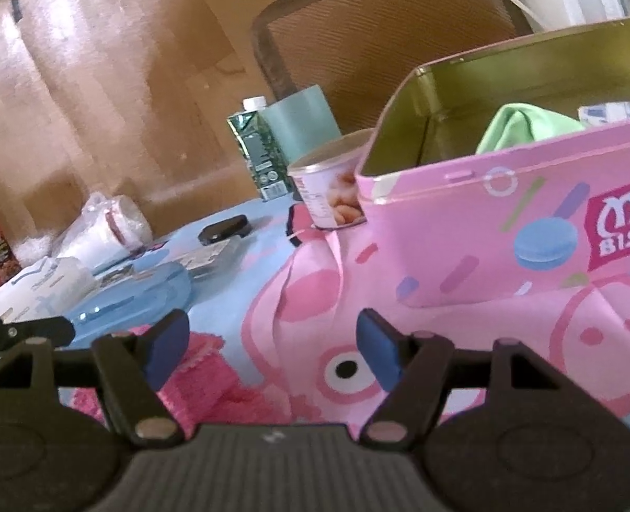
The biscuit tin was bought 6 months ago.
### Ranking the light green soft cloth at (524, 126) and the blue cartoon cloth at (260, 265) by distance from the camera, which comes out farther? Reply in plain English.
Of the pair the light green soft cloth at (524, 126) and the blue cartoon cloth at (260, 265), the one farther out is the blue cartoon cloth.

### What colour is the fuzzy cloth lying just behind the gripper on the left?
Bright pink.

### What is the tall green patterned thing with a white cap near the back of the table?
It's a drink carton with a screw cap.

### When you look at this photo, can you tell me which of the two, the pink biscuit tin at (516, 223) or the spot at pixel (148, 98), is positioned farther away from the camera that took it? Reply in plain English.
Out of the pink biscuit tin at (516, 223) and the spot at pixel (148, 98), the one further from the camera is the spot at pixel (148, 98).

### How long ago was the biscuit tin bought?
6 months ago.

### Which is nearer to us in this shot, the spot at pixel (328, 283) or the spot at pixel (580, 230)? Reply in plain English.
Comparing how far the spot at pixel (328, 283) and the spot at pixel (580, 230) are from the camera, the nearer is the spot at pixel (580, 230).

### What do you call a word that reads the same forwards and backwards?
A word that reads the same in both directions is called a palindrome.

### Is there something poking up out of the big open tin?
Yes, there is.

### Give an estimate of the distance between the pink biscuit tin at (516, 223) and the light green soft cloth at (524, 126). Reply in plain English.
From the pink biscuit tin at (516, 223) to the light green soft cloth at (524, 126) it is 10.0 cm.

